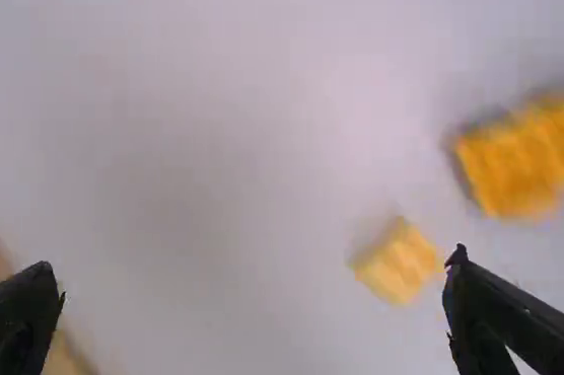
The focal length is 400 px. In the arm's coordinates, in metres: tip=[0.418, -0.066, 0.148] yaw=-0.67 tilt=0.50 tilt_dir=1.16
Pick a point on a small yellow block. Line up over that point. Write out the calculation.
Small yellow block: pixel (398, 266)
Going straight down, the gripper lands at: (287, 195)
Offset right in the picture ~ 0.073 m
Offset up in the picture ~ -0.048 m
Picture right, in the arm's axes = (cos(yaw), sin(yaw)) = (cos(-0.67), sin(-0.67)) = (0.784, -0.621)
Picture up, in the arm's axes = (-sin(yaw), cos(yaw)) = (0.621, 0.784)
Move = offset right * picture right + offset up * picture up = 0.073 * (0.784, -0.621) + (-0.048) * (0.621, 0.784) = (0.027, -0.083) m
New position = tip + move = (0.418, -0.066) + (0.027, -0.083) = (0.445, -0.149) m
Length of the move = sqrt(0.027**2 + (-0.083)**2) = 0.087 m
Lined up before moving (within 0.02 m)? 0.087 >= 0.02, so no
